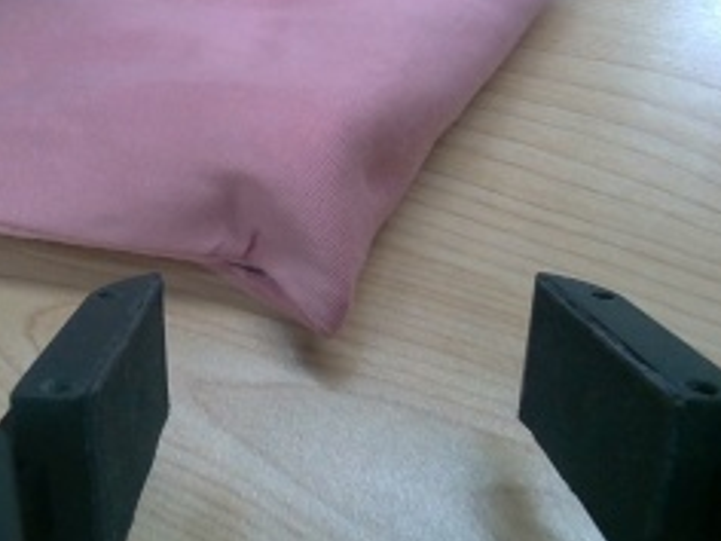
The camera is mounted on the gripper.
The spot at pixel (508, 157) lies at roughly 0.170 m from the camera.
The picture puts the counter seen at (716, 148) at a depth of 0.171 m.
Between the spot at pixel (670, 365) and the spot at pixel (242, 515), the one closer to the camera is the spot at pixel (670, 365).
Weighing the spot at pixel (557, 32) against the spot at pixel (514, 346) for camera distance, the nearer is the spot at pixel (514, 346).
The range from the camera to the spot at pixel (120, 212) is 0.132 m.
